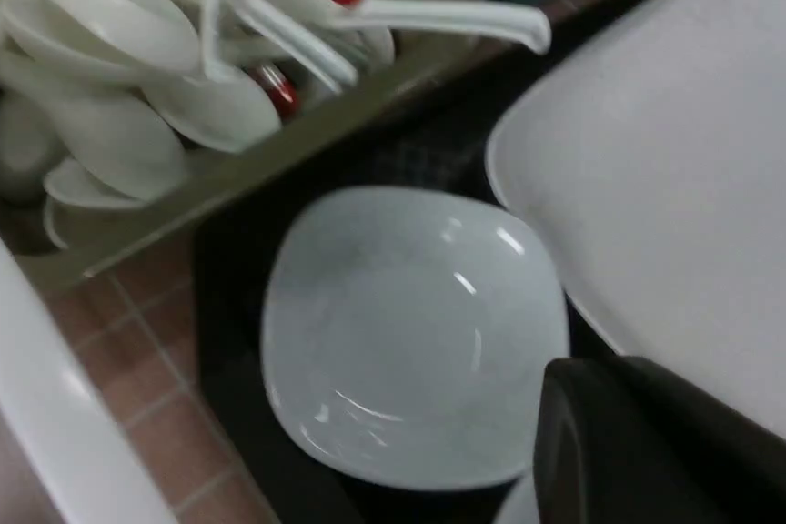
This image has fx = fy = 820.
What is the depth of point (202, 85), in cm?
34.6
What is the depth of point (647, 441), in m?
0.09
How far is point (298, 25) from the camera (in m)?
0.34
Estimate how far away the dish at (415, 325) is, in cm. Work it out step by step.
True size ≈ 12.6 cm
Opposite edges: (374, 482), (450, 195)
Apparent size = √((450 − 374)² + (482 − 195)²) = 297 px
Distance = focal length × true size / apparent size = 820 × 12.6 / 297 = 34.8 cm
